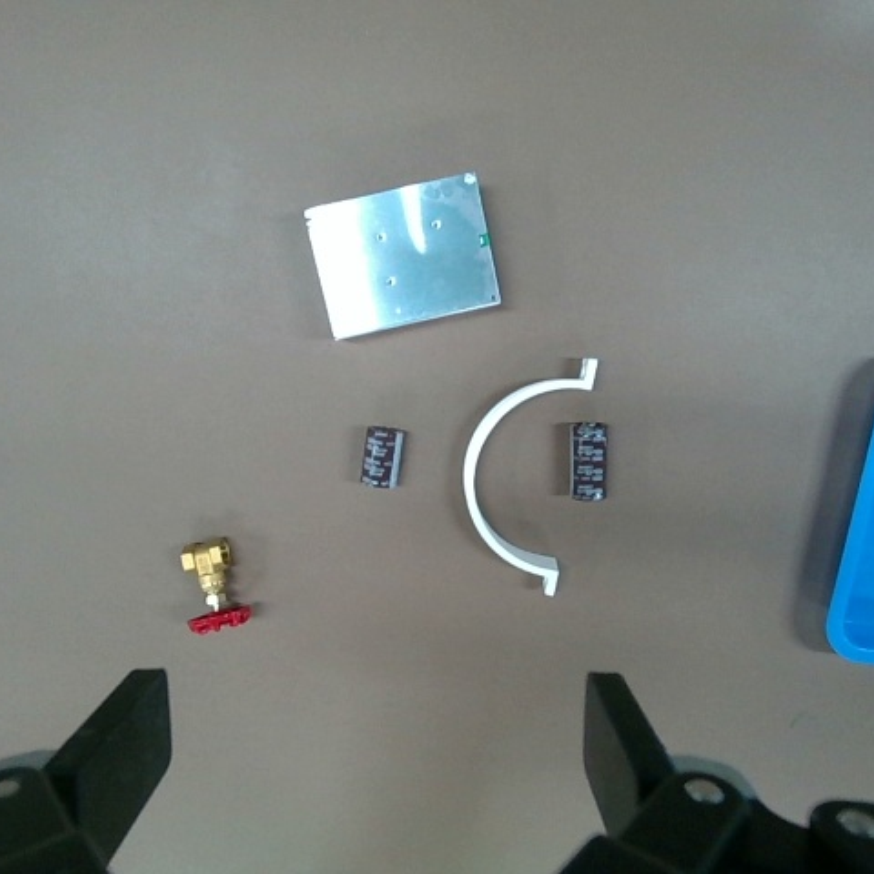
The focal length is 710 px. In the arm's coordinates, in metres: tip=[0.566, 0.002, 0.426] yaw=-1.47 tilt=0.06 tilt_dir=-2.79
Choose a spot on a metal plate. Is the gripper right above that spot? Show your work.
Metal plate: pixel (405, 254)
Where the gripper would land: (401, 449)
Gap right in the image ~ 0.006 m
Gap up in the image ~ 0.150 m
Image right, in the arm's axes = (cos(yaw), sin(yaw)) = (cos(-1.47), sin(-1.47)) = (0.101, -0.995)
Image up, in the arm's axes = (-sin(yaw), cos(yaw)) = (0.995, 0.101)
Move = gap right * image right + gap up * image up = 0.006 * (0.101, -0.995) + 0.150 * (0.995, 0.101) = (0.150, 0.009) m
Target = tip + move = (0.566, 0.002) + (0.150, 0.009) = (0.716, 0.011) m
Distance to move = sqrt(0.150**2 + 0.009**2) = 0.150 m
Lined up (within 0.02 m)? 0.150 >= 0.02, so no
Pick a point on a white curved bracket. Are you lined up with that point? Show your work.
White curved bracket: pixel (530, 563)
Where the gripper would land: (401, 449)
Gap right in the image ~ 0.106 m
Gap up in the image ~ -0.098 m
Image right, in the arm's axes = (cos(yaw), sin(yaw)) = (cos(-1.47), sin(-1.47)) = (0.101, -0.995)
Image up, in the arm's axes = (-sin(yaw), cos(yaw)) = (0.995, 0.101)
Move = gap right * image right + gap up * image up = 0.106 * (0.101, -0.995) + (-0.098) * (0.995, 0.101) = (-0.087, -0.115) m
Target = tip + move = (0.566, 0.002) + (-0.087, -0.115) = (0.479, -0.113) m
Distance to move = sqrt((-0.087)**2 + (-0.115)**2) = 0.144 m
Lined up (within 0.02 m)? 0.144 >= 0.02, so no
